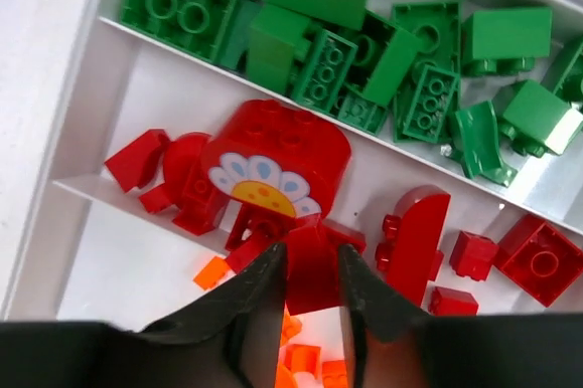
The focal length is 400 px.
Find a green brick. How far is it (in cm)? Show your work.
Position in the image: (504, 39)
Edges: (464, 43), (550, 40)
Size in the image = √((550 - 464)² + (43 - 40)²) = 86 px
Physical size ≈ 3.4 cm
Distance = focal length × physical size / size in the image = 400 × 3.4 / 86 = 15.8 cm
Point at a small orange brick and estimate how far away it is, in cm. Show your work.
Position in the image: (300, 358)
Edges: (301, 371), (304, 344)
Size in the image = √((304 - 301)² + (371 - 344)²) = 27 px
Physical size ≈ 1.5 cm
Distance = focal length × physical size / size in the image = 400 × 1.5 / 27 = 22.2 cm
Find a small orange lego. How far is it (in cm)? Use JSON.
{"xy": [334, 369], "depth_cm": 22.3}
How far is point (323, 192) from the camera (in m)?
0.167
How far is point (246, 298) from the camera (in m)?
0.092
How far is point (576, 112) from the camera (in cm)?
16.4
